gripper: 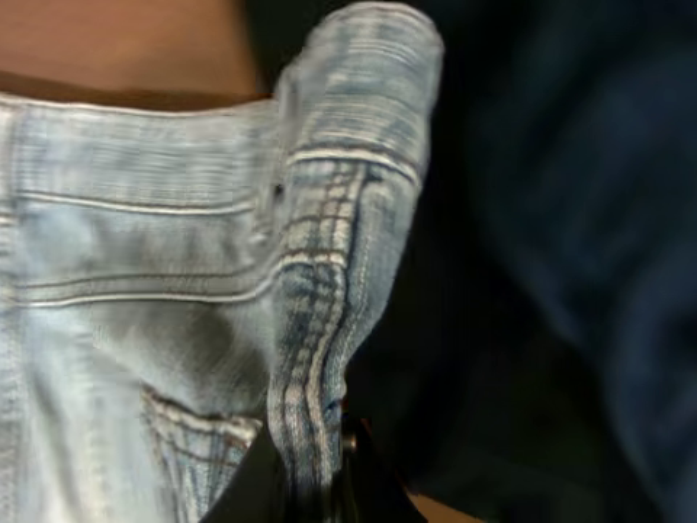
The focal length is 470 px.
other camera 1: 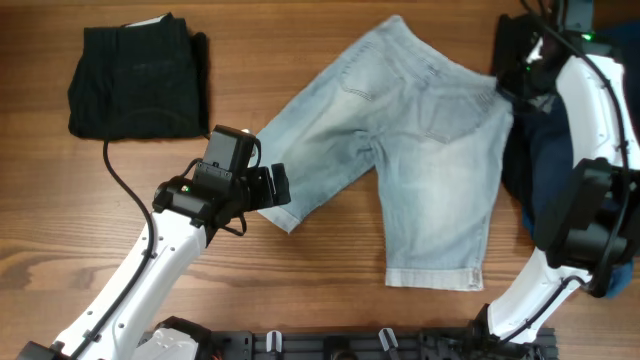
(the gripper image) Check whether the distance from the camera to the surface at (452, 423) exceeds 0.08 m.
yes

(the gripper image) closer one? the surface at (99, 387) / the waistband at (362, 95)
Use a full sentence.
Looking at the surface at (99, 387) and the waistband at (362, 95), what sits nearer the lens is the waistband at (362, 95).

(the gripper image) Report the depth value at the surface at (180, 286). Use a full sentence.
Judging by eye, the surface at (180, 286) is 0.205 m from the camera.

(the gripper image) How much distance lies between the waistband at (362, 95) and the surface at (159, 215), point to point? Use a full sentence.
Measured point to point, the waistband at (362, 95) and the surface at (159, 215) are 0.127 m apart.

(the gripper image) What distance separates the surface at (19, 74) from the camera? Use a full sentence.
The distance from the camera to the surface at (19, 74) comes out to 0.199 m.

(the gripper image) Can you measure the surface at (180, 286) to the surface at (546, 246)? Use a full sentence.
Going straight from the surface at (180, 286) to the surface at (546, 246) covers 0.148 m.

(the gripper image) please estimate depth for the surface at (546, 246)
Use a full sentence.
The distance from the camera to the surface at (546, 246) is 0.157 m.

